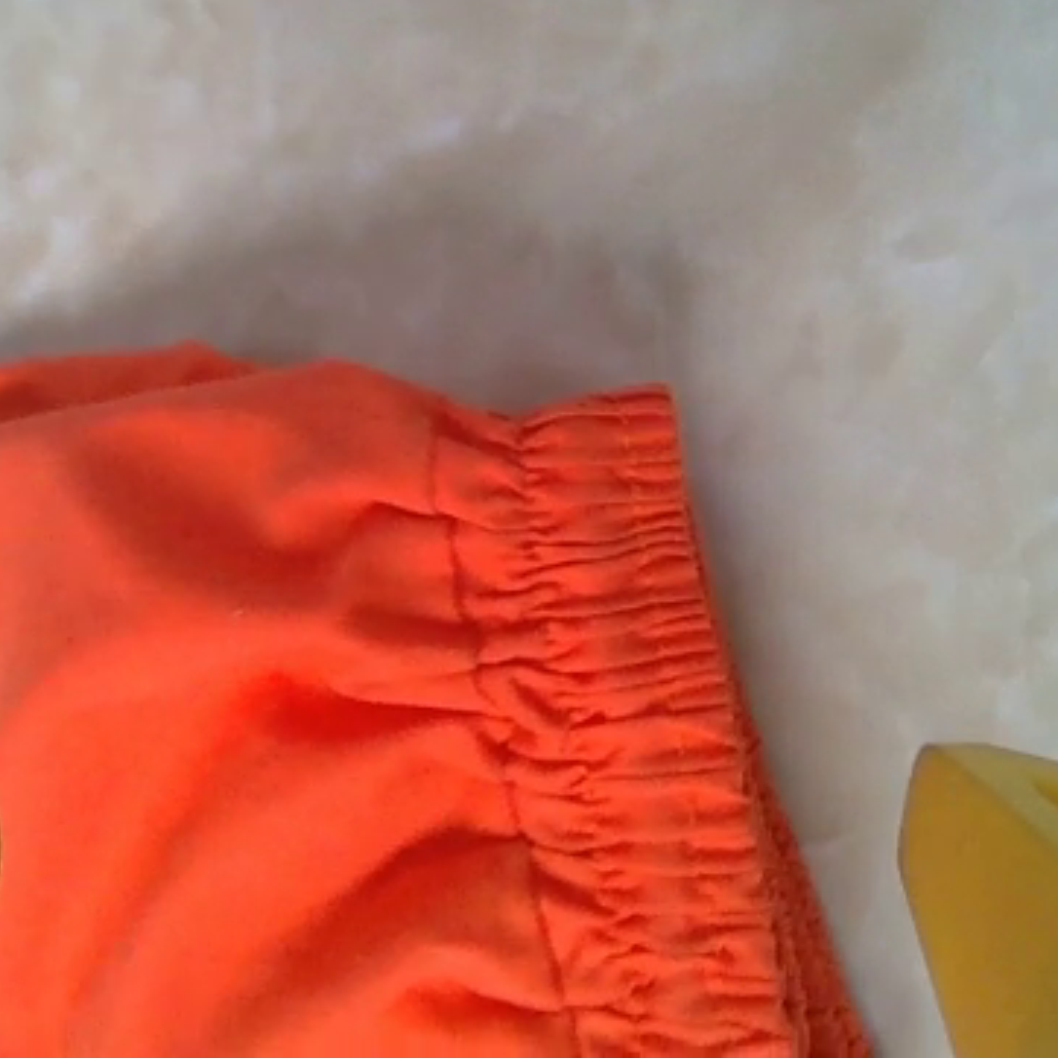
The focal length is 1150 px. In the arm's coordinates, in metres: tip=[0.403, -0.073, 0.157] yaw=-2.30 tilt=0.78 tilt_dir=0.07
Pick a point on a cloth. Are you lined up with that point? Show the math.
Cloth: at (334, 670)
Spot straight below the gripper: (899, 599)
Offset right in the image: about -0.099 m
Offset up in the image: about -0.016 m
Image right, in the arm's axes = (cos(yaw), sin(yaw)) = (cos(-2.30), sin(-2.30)) = (-0.666, -0.746)
Image up, in the arm's axes = (-sin(yaw), cos(yaw)) = (0.746, -0.666)
Move = offset right * image right + offset up * image up = -0.099 * (-0.666, -0.746) + (-0.016) * (0.746, -0.666) = (0.054, 0.085) m
Goal = tip + move = (0.403, -0.073) + (0.054, 0.085) = (0.457, 0.012) m
Length of the move = sqrt(0.054^2 + 0.085^2) = 0.101 m
Lined up (within 0.02 m)? 0.101 >= 0.02, so no
